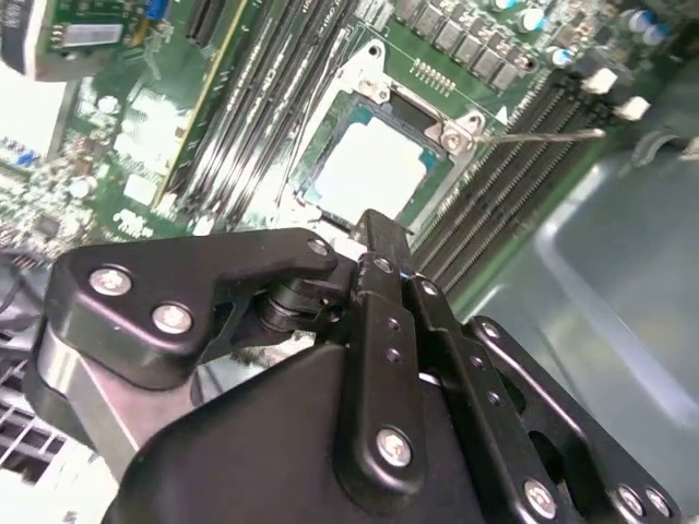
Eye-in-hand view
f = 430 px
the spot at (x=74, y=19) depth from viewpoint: 133 mm
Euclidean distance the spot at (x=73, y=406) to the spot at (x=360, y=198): 162 mm
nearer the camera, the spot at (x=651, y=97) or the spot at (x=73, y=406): the spot at (x=73, y=406)
